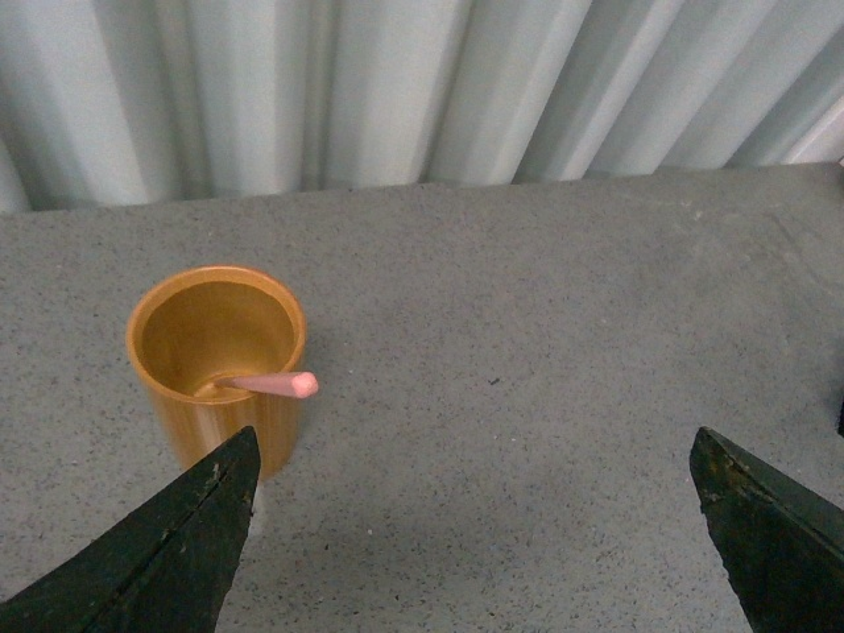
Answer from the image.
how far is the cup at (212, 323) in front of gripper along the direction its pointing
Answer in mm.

181

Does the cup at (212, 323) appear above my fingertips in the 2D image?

yes

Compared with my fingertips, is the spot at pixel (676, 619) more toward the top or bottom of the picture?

bottom

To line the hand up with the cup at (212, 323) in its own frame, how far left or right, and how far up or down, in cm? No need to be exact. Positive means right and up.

(-13, -8)

